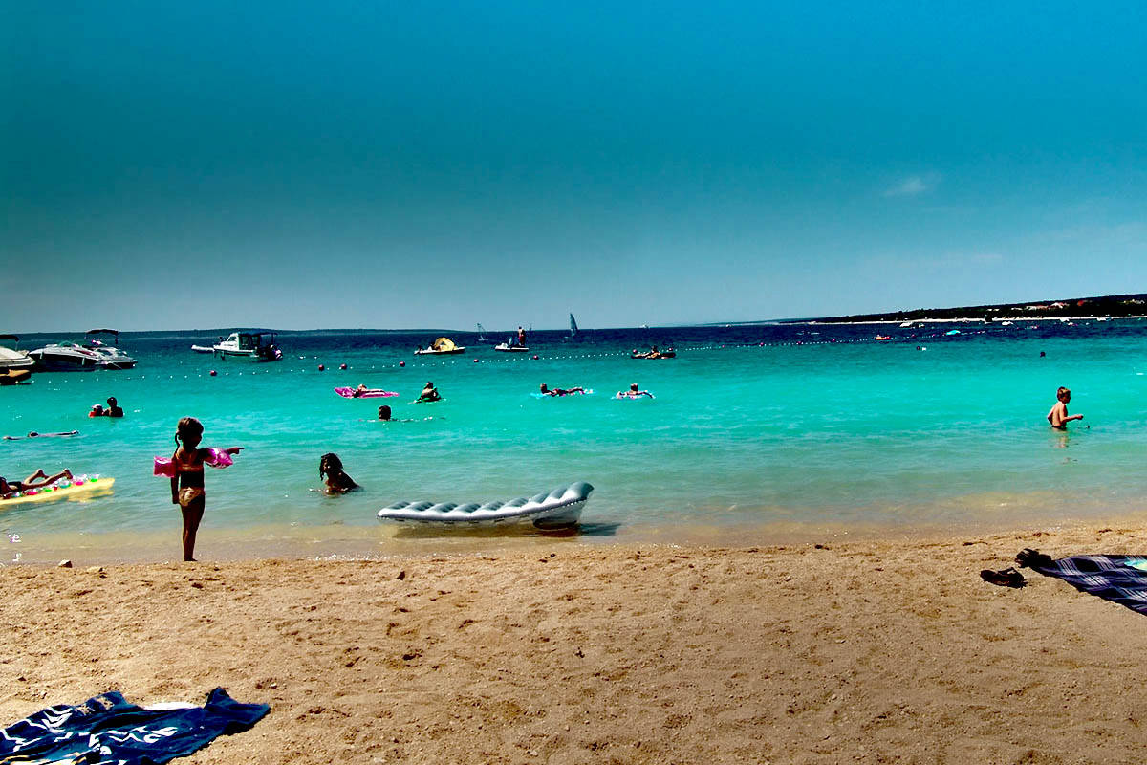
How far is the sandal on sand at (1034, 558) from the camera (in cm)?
703.5
